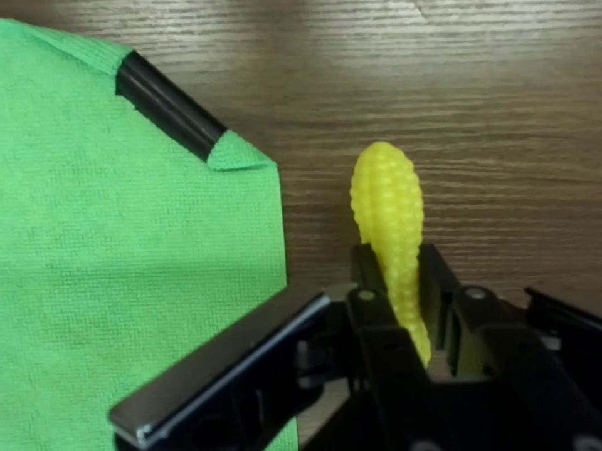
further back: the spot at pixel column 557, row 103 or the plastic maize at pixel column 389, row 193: the spot at pixel column 557, row 103
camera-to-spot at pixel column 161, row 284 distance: 22 cm
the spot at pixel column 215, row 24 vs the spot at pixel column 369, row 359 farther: the spot at pixel column 215, row 24
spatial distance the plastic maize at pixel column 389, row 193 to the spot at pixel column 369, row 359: 8 cm
